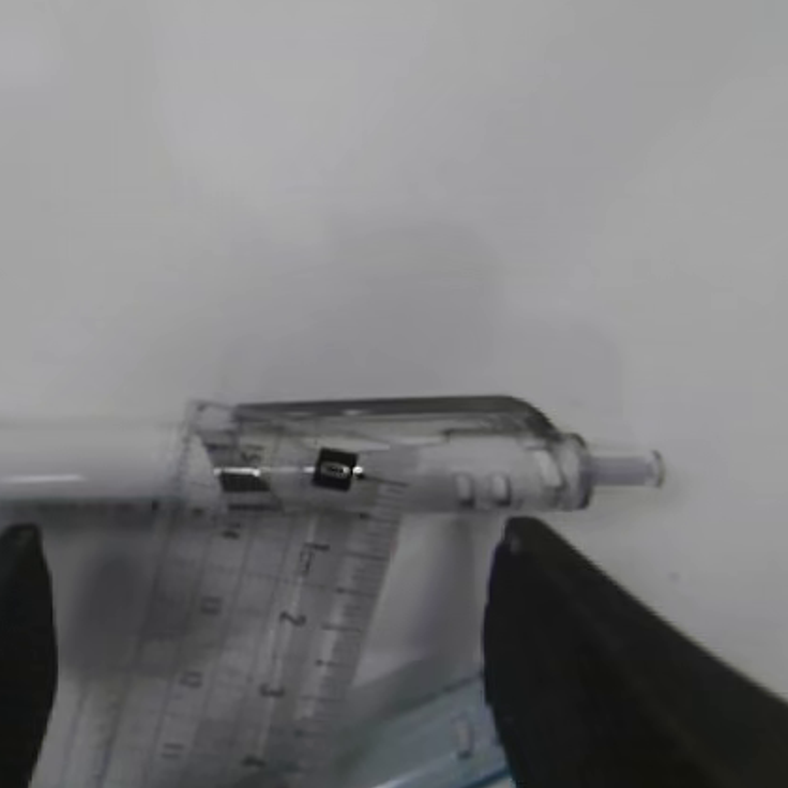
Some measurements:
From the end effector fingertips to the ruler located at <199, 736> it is 1.0 inches.
